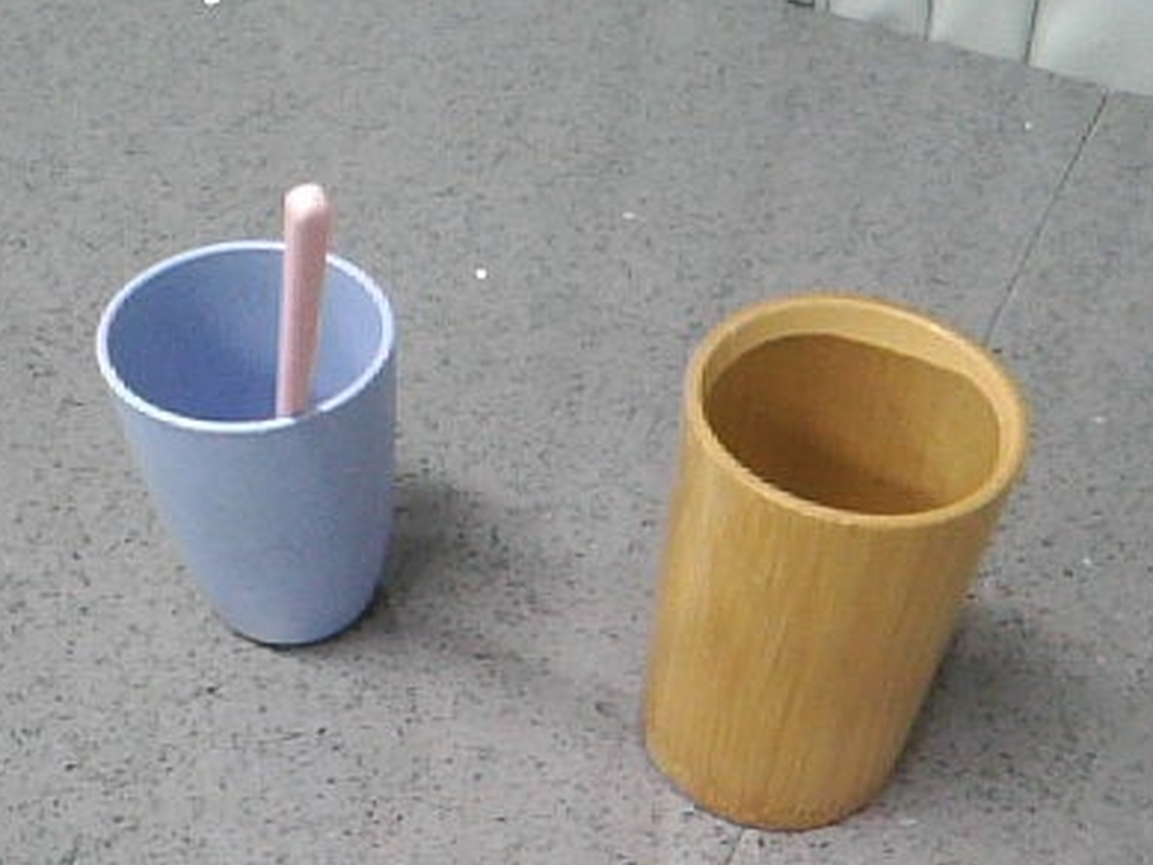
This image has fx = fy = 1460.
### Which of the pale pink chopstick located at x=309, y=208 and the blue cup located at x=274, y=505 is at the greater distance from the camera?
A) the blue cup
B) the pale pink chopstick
A) the blue cup

